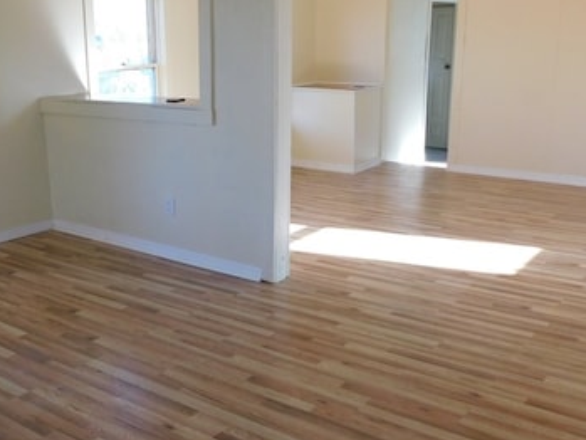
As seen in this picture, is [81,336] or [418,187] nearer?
[81,336]

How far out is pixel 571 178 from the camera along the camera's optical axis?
7241mm

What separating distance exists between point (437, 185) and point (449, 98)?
2521 mm

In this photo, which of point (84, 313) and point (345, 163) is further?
point (345, 163)

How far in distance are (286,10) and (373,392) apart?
218 cm

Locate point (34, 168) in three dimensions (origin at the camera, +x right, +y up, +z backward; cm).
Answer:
(-202, 40, -524)

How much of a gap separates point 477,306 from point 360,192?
290 centimetres

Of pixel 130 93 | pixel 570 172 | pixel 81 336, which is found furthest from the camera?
pixel 570 172

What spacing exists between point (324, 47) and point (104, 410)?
6458 millimetres

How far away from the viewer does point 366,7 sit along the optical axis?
8.07 meters

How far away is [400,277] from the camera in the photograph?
14.6ft

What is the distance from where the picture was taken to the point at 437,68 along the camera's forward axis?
926cm

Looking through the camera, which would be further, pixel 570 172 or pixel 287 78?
pixel 570 172

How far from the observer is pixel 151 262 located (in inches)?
184

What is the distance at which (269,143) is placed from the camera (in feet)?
13.4

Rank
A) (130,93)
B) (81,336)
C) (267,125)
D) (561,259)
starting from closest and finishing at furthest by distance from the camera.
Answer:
(81,336)
(267,125)
(561,259)
(130,93)

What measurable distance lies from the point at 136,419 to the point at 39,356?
2.60 feet

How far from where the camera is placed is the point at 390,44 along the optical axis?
8.13m

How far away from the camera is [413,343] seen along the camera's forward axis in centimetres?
350

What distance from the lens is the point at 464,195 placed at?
22.0 feet

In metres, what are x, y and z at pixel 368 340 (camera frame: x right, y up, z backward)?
(0.37, -0.60, -3.52)

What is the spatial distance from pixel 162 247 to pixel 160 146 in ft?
2.33

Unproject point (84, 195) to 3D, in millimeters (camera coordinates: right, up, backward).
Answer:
(-1603, 189, -5188)
